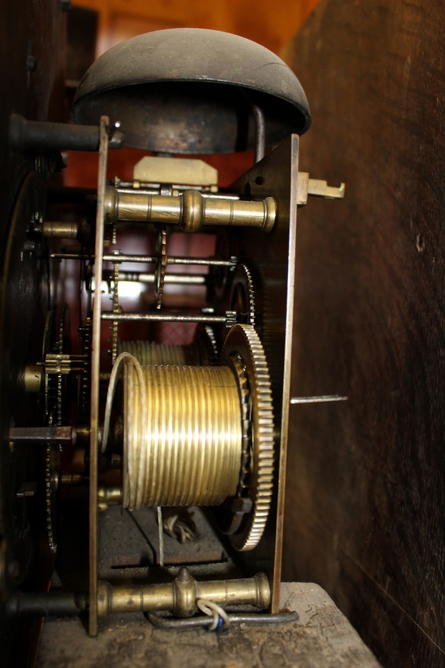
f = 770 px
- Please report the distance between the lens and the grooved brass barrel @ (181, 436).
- Estimated at 25.9 centimeters.
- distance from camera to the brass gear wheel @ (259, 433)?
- It's 25.9 centimeters away.
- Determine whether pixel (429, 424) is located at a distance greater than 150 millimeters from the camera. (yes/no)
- yes
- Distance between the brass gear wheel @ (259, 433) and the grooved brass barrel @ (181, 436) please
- approx 2.7 centimeters
